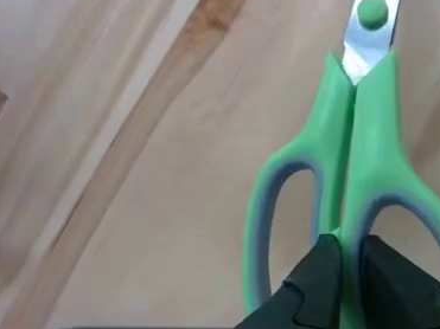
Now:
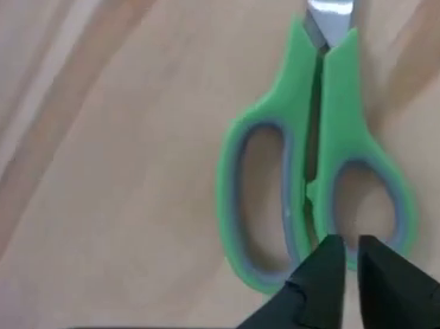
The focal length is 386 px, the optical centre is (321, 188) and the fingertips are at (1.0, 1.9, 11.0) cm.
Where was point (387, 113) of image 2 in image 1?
[428, 153]
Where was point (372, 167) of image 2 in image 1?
[408, 202]
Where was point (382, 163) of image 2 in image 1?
[419, 197]
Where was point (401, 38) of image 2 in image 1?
out of view
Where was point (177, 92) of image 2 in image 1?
[229, 134]
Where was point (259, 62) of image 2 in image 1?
[303, 104]
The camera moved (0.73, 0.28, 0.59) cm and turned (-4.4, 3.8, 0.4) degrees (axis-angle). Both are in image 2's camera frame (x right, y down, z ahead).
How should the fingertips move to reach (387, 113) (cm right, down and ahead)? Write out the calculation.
Same point in image 1: (428, 153)
Lens distortion: small, but the parallax is too slight for a reliable depth
Depth ≈ 15.1 cm
Right of the camera = (x - centre x) × depth / focal length = (387 - 321) × 15.1 / 386 = 2.6 cm
Down from the camera = (y - centre y) × depth / focal length = (113 - 188) × 15.1 / 386 = -2.9 cm
From the fingertips = (right, down, depth) - fingertips = (2.6, -2.9, 15.1) - (1.0, 1.9, 11.0) = (1.6, -4.8, 4.1) cm
Between the fingers? no
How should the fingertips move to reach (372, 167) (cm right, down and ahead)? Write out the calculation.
Same point in image 1: (408, 202)
Lens distortion: small
Corrected for the turn = (408, 202) rotated by (4.4, -3.8, -0.4) degrees = (381, 172)
Parallax in x = 381 - 372 = 9 px, too small to triangulate
Depth ≈ 14.8 cm
Right of the camera = (x - centre x) × depth / focal length = (372 - 321) × 14.8 / 386 = 2.0 cm
Down from the camera = (y - centre y) × depth / focal length = (167 - 188) × 14.8 / 386 = -0.8 cm
From the fingertips = (right, down, depth) - fingertips = (2.0, -0.8, 14.8) - (1.0, 1.9, 11.0) = (1.0, -2.7, 3.8) cm
Between the fingers? no
